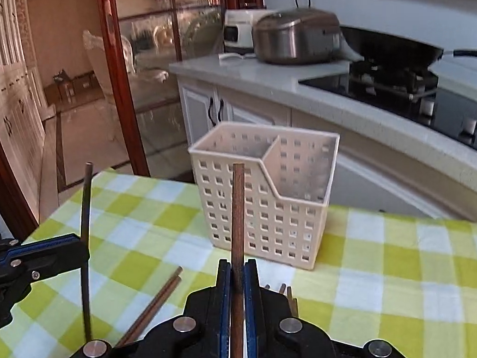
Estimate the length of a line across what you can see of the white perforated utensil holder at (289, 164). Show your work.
Physical size ~ 16.1 cm
Edge pixels: (246, 254), (267, 126)
Size in pixels = sqrt((267 - 246)**2 + (254 - 126)**2) = 130 px
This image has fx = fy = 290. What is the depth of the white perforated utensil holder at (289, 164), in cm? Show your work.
Distance = focal length * physical size / size in pixels = 290 * 16.1 / 130 = 35.9 cm
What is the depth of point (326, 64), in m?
0.938
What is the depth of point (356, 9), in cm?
90.4
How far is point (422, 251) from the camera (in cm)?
33.5
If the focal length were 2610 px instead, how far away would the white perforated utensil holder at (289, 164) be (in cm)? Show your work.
Distance = focal length * physical size / size in pixels = 2610 * 16.1 / 130 = 323.2 cm
